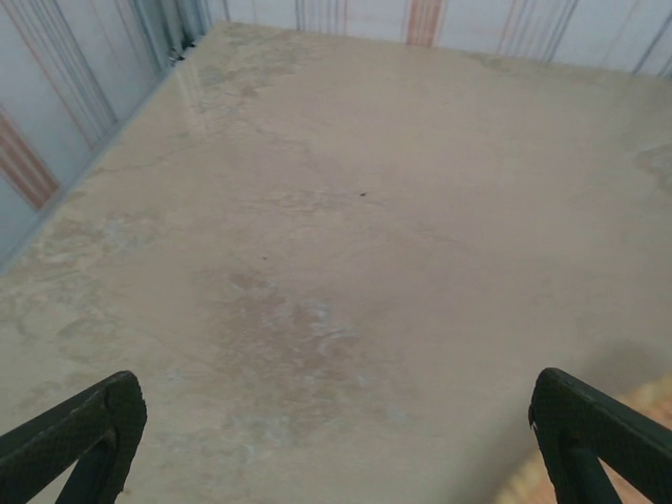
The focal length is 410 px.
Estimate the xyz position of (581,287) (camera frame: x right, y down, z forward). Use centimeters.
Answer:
(16.8, 2.6, 27.4)

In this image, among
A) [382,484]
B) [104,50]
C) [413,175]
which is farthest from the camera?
[104,50]

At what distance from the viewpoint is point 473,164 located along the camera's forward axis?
34.4 centimetres

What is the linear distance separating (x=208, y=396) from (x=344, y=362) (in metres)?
0.08

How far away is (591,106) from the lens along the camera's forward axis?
391 millimetres

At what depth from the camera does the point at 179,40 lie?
479 millimetres

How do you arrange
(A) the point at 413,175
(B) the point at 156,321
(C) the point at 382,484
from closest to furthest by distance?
(C) the point at 382,484
(B) the point at 156,321
(A) the point at 413,175

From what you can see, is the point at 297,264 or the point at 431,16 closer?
the point at 297,264

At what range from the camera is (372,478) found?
0.21m

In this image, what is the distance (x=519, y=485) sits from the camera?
183 mm

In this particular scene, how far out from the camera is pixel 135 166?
34.2 cm

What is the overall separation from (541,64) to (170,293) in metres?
0.43

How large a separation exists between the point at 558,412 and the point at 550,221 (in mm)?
262

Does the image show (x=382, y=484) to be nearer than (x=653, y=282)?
Yes

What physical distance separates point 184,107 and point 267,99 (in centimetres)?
8.0

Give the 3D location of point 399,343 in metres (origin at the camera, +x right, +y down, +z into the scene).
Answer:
(0.042, 0.058, 0.251)

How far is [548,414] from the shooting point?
0.09 metres

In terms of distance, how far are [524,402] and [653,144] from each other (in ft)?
0.93

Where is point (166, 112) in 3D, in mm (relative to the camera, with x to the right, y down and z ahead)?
(-156, -129, 385)

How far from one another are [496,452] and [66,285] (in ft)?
0.94

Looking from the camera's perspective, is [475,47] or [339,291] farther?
[475,47]

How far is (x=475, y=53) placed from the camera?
446 mm

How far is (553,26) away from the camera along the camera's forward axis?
409 millimetres
